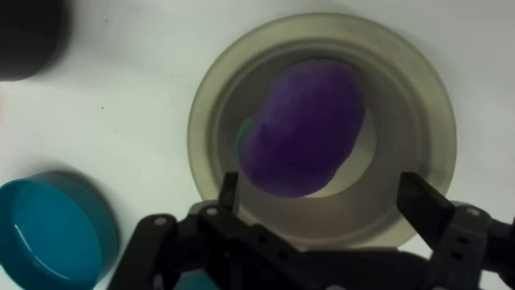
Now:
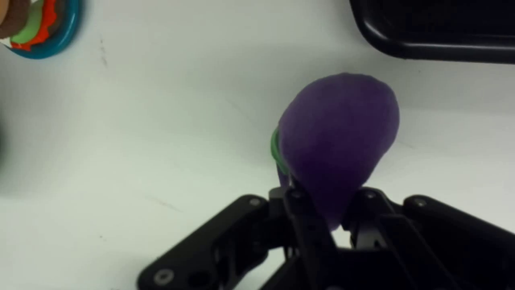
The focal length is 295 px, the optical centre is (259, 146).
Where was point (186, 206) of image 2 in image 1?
out of view
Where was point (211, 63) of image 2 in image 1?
out of view
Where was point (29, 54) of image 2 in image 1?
out of view
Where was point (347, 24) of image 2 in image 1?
out of view
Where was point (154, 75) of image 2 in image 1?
out of view
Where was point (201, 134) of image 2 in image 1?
out of view
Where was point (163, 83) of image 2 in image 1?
out of view
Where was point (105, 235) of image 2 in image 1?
out of view
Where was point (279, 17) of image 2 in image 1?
out of view
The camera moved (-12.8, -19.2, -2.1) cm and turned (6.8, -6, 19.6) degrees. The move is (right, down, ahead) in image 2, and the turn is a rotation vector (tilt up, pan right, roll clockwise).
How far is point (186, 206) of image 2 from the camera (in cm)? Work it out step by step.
In image 1: out of view, so can't triangulate
Estimated depth ≈ 25.3 cm
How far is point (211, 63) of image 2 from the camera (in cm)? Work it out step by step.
In image 1: out of view, so can't triangulate
Estimated depth ≈ 22.5 cm
